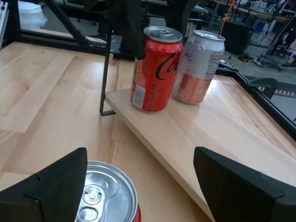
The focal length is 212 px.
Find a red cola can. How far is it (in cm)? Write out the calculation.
Position in the image: (157, 67)
Endpoints: (144, 111), (166, 26)
Span in pixels = √((166 − 144)² + (111 − 26)²) = 88 px
True span ≈ 13.5 cm
Distance = focal length × true span ÷ span in pixels = 212 × 13.5 ÷ 88 = 32.5 cm
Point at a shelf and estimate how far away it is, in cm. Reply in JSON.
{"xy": [190, 131], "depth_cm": 33.3}
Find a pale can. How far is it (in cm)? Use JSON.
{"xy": [198, 67], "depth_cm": 36.0}
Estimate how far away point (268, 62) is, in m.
3.55
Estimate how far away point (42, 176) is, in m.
0.07
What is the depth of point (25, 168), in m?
0.28
